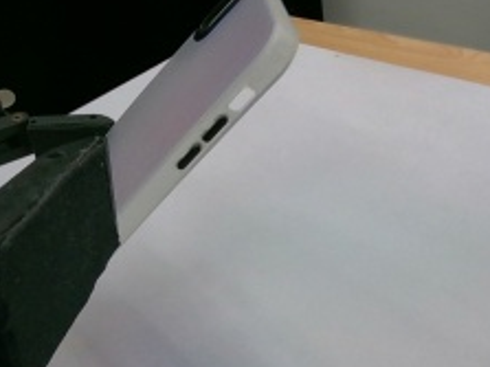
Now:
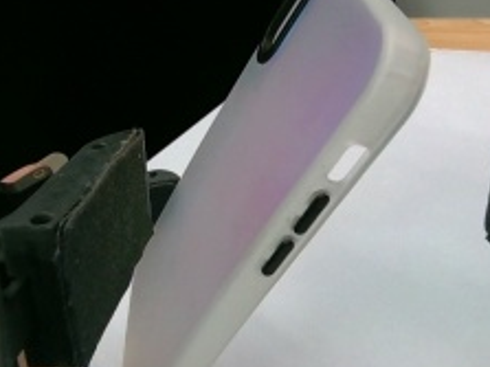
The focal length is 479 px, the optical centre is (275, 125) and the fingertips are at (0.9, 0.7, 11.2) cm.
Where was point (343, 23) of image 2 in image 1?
[253, 20]
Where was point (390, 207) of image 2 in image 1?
[280, 179]
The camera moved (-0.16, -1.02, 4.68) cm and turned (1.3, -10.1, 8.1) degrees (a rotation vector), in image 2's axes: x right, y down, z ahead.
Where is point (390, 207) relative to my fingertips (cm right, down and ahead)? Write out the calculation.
Match in image 1: (280, 179)
Lens distortion: small
Corrected for the turn = (280, 179) rotated by (-1.3, 10.1, -8.1) degrees = (374, 184)
Shift in y = 184 - 207 = -23 px
Pixels from centre = 184 - 125 = 59 px
Depth = (focal length × move down - pixels from centre × move ahead) / shift = (479 × (-1.02) - 59 × 4.68) / (-23) = (-488.58 - 276.12) / (-23) = -764.7 / (-23) = 33.2 cm
Right of the camera = (x - centre x) × depth / focal length = (390 - 275) × 33.2 / 479 = 8.0 cm
Down from the camera = (y - centre y) × depth / focal length = (207 - 125) × 33.2 / 479 = 5.7 cm
Offset = (right, down, depth) - fingertips = (8.0, 5.7, 33.2) - (0.9, 0.7, 11.2) = (7.1, 5.0, 22.0) cm
Would the fingertips close on that exact spot? no
